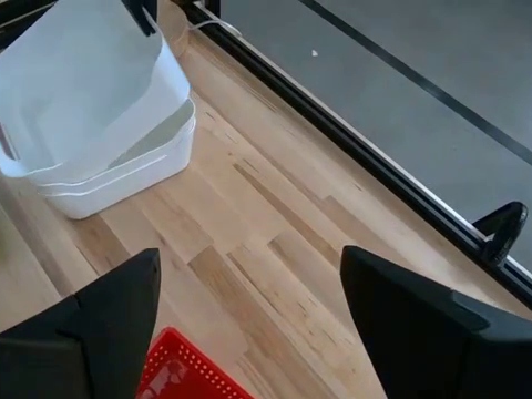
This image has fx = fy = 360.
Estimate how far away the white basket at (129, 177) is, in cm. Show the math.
Real size ≈ 17.8 cm
Opposite edges: (57, 208), (193, 131)
Size in the image = √((193 − 57)² + (208 − 131)²) = 156 px
Depth = focal length × real size ÷ size in the image = 360 × 17.8 ÷ 156 = 41.1 cm
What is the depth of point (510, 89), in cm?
185.8
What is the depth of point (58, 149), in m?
0.44
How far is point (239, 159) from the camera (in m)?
0.50
